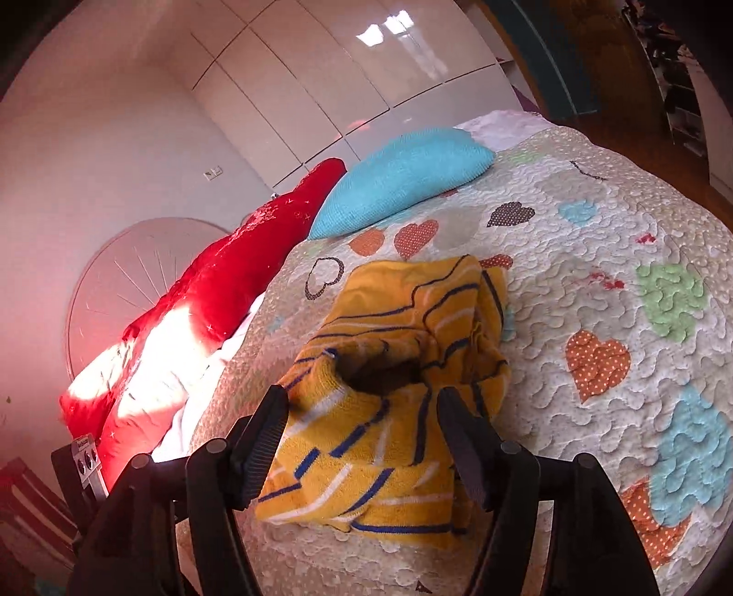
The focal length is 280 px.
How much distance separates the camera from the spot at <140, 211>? From where the picture was taken, the spot at <140, 211> is about 1.251 metres away.
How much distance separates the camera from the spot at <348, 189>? From where the picture was taken, the spot at <348, 189> is about 0.562 metres away.
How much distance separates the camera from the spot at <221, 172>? From where the picture was taken, the spot at <221, 172> is about 1.855 metres away.
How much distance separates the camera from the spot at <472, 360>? From where the picture was taken, the spot at <472, 360> is about 0.198 metres away.
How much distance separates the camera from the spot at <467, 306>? From where the picture was taken, the spot at <467, 306> is about 0.224 metres away.
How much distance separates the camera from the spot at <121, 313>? From where the picture was taken, the spot at <121, 313> is about 1.083 metres away.
